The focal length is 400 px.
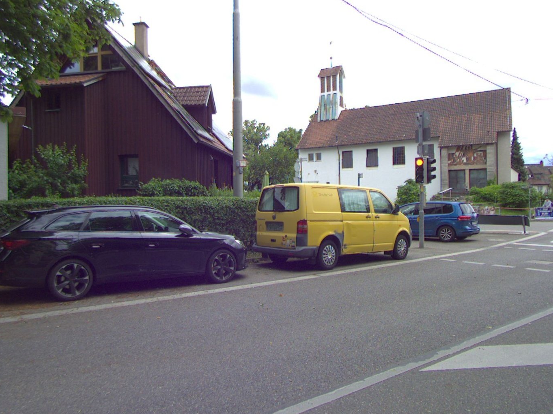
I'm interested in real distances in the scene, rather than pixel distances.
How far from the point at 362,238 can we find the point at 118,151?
11.0m

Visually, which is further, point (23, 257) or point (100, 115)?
point (100, 115)

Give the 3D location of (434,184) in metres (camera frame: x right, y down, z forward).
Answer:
(18.66, -2.55, 48.94)

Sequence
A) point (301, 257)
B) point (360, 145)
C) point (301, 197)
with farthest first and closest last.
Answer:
point (360, 145), point (301, 257), point (301, 197)

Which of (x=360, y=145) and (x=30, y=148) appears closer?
(x=30, y=148)

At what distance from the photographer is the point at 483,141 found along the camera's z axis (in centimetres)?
4504

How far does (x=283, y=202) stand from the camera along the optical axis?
9.30 meters

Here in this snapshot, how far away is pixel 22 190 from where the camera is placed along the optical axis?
43.9 feet

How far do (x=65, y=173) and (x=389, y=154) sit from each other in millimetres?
43580

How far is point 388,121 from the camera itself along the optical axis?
53095 millimetres

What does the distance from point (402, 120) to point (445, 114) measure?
196 inches

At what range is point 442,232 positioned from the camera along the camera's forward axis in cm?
1662

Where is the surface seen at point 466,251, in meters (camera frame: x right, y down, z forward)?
(5.58, 1.26, 12.31)

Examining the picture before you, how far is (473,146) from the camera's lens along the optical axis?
4542 cm

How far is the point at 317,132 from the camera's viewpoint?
56869mm

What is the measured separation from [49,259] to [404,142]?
49.2m

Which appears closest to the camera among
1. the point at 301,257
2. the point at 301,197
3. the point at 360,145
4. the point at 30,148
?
the point at 301,197

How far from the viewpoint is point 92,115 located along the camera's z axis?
50.3 ft

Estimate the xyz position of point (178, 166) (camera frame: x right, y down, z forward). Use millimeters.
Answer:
(-3945, -1569, 15803)

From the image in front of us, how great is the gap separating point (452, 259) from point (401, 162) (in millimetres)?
42211

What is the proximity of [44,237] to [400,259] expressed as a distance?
8291 mm

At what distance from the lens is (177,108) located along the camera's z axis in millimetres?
15497

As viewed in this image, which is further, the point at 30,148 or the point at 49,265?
the point at 30,148
